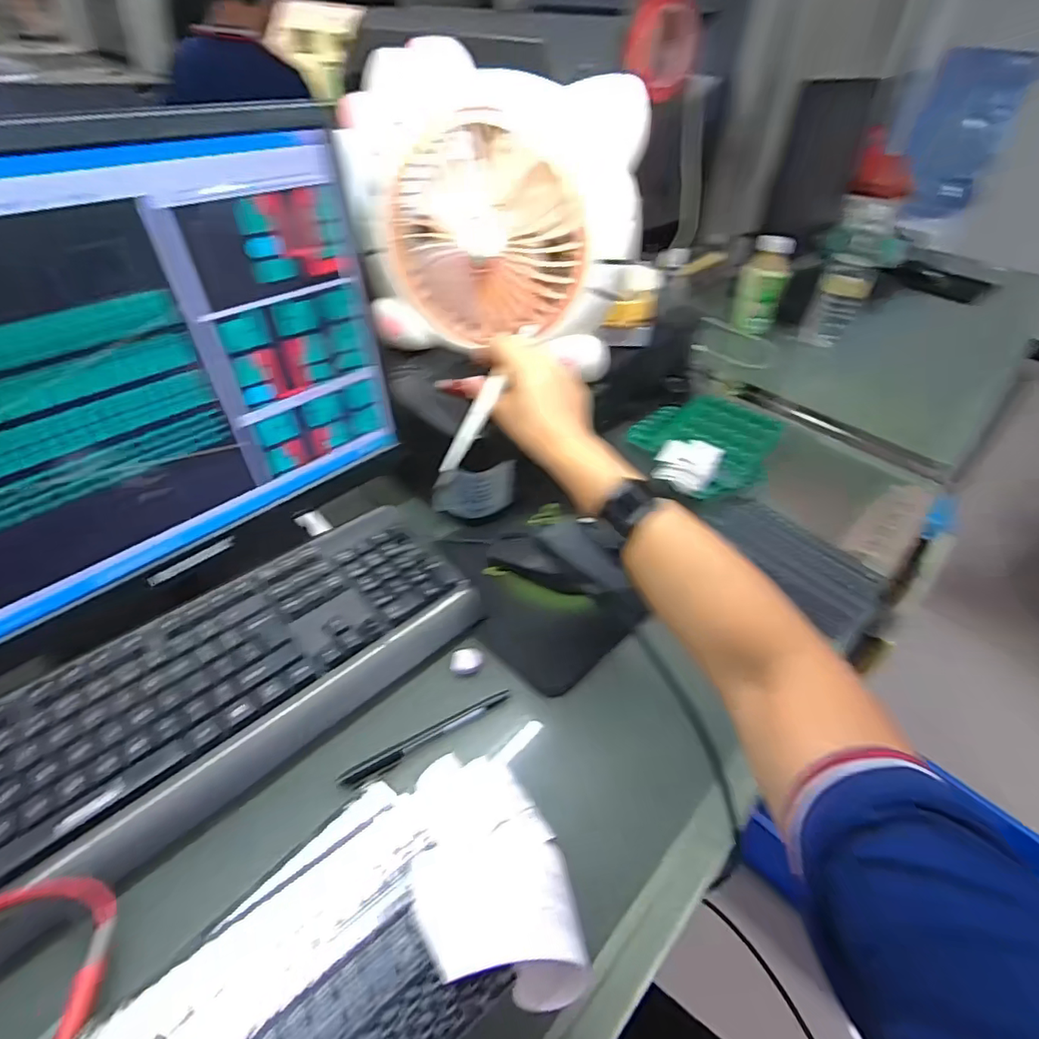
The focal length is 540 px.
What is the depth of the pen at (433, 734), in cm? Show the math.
Edge pixels: (339, 786), (505, 691)
Actual size across the view: about 14.4 cm
Size in the image = sqrt((505 - 339)^2 + (786 - 691)^2) = 191 px
Distance from the camera = focal length * actual size / size in the image = 540 * 14.4 / 191 = 40.7 cm
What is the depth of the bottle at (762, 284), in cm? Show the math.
Edge pixels: (779, 235), (744, 332)
Actual size across the view: about 17.5 cm
Size in the image = sqrt((779 - 744)^2 + (332 - 235)^2) = 103 px
Distance from the camera = focal length * actual size / size in the image = 540 * 17.5 / 103 = 91.7 cm
